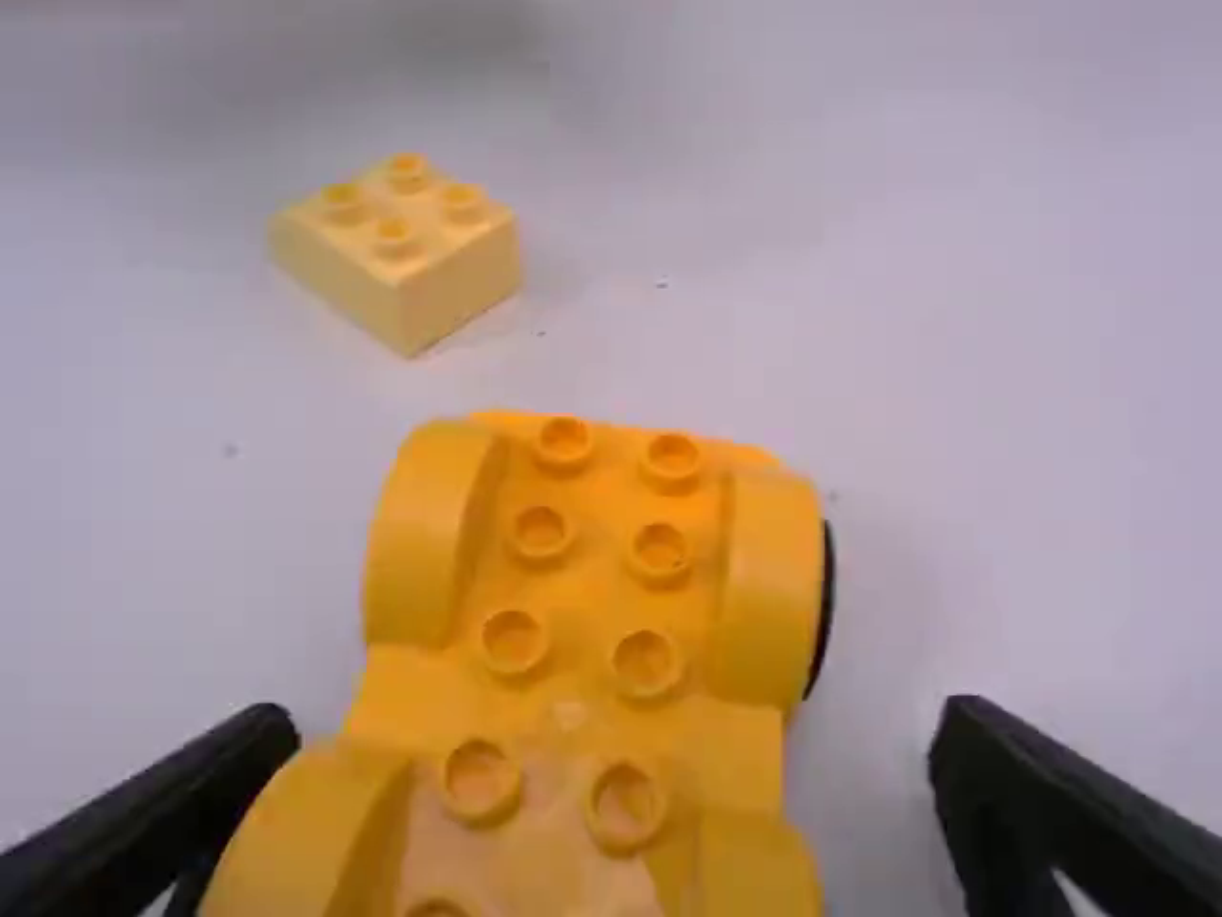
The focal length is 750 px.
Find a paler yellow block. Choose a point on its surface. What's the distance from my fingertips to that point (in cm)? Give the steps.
Where the fingertips would meet: pixel (618, 742), depth ≈ 9.5 cm
Paler yellow block: pixel (405, 247), depth ≈ 14.4 cm
Ahead = object depth - fingertip depth = 14.4 - 9.5 = 4.9 cm
Right of the fingertips ≈ -4.1 cm
Down from the fingertips ≈ -7.7 cm
Distance = √(ahead² + right² + down²) = √(4.9² + (-4.1)² + (-7.7)²) = 10.0 cm
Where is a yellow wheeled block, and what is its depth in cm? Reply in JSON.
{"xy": [592, 597], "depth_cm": 9.6}
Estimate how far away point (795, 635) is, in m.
0.090
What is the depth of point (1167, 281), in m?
0.184
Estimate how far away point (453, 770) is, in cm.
7.9
